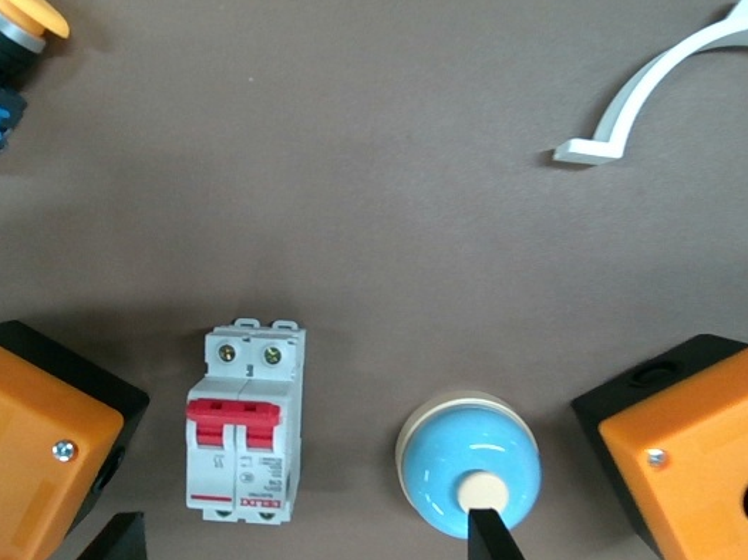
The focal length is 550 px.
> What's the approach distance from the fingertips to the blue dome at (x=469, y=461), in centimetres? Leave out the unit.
5.7
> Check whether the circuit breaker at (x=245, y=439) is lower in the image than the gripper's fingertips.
no
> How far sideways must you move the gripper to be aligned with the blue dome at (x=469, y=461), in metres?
right 0.062
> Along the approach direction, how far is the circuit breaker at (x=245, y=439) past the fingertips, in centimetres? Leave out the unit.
3.1
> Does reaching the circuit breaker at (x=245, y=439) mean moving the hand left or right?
left
